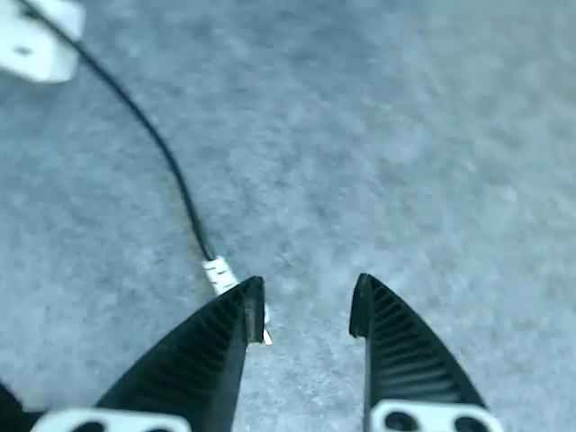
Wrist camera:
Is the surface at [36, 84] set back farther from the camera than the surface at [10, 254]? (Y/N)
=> N
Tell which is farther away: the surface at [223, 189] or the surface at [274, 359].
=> the surface at [274, 359]
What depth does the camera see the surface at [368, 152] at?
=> 0.178 m
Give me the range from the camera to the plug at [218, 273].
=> 0.188 m
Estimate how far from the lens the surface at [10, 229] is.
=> 0.176 m
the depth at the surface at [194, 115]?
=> 0.165 m
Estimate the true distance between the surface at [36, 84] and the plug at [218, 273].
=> 0.105 m
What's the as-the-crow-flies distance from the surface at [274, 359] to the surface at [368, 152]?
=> 0.114 m
